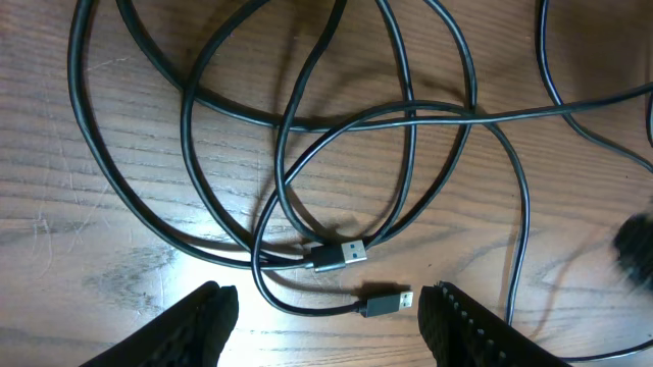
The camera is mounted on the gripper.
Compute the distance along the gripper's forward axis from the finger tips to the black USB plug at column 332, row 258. About 7.7 centimeters
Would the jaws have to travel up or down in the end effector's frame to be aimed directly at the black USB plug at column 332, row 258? Down
